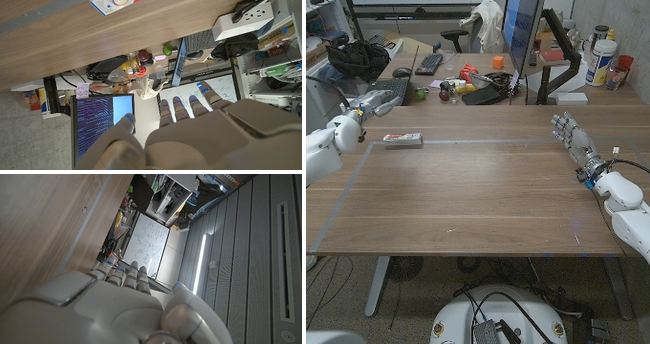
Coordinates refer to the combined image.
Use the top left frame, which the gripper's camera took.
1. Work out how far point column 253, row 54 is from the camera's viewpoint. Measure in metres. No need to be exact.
1.69
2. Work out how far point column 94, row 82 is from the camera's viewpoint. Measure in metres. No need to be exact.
1.11
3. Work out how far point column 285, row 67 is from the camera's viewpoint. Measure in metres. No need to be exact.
1.12
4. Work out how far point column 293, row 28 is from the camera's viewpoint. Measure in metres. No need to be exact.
0.97
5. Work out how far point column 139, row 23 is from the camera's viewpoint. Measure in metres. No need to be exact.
0.31
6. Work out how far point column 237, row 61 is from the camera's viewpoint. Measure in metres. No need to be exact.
1.86
